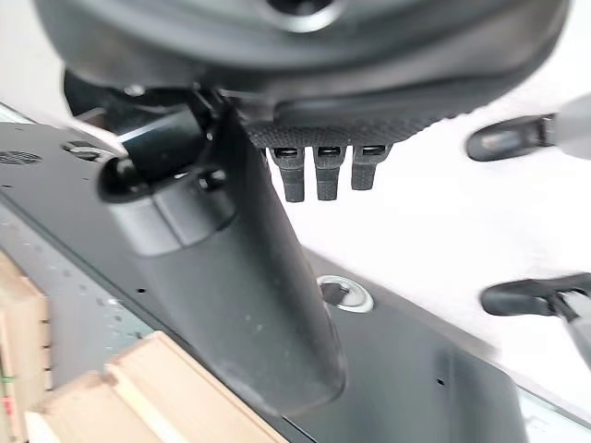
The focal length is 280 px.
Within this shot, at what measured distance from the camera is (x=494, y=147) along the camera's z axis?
1.560 feet

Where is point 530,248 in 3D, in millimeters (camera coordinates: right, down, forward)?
(431, 35, 505)

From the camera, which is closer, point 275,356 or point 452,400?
point 275,356

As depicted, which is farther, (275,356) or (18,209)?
(18,209)

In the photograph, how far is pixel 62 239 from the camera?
0.514 meters

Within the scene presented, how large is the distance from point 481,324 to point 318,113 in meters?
0.673

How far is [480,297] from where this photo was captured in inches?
21.75

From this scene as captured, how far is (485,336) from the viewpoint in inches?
22.54

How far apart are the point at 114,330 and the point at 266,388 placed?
1.630 feet

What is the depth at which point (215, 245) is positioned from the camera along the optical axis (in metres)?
0.058

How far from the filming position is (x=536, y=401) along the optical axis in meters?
0.531

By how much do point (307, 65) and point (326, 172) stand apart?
0.107 metres

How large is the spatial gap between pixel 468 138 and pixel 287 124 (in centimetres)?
55.5

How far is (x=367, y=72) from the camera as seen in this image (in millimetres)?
49

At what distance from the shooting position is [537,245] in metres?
0.499

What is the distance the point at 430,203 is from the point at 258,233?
567mm

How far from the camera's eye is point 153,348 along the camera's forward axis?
14.51 inches

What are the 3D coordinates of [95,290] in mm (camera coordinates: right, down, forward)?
(-324, 99, 455)

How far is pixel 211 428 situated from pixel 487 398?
0.423m

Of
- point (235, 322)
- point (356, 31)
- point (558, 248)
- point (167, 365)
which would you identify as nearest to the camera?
point (356, 31)

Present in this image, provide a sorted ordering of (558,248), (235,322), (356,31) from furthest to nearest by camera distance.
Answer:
1. (558,248)
2. (235,322)
3. (356,31)

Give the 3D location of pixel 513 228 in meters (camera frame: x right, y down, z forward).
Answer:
(0.402, -0.002, 0.508)

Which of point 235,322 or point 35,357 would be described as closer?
point 235,322
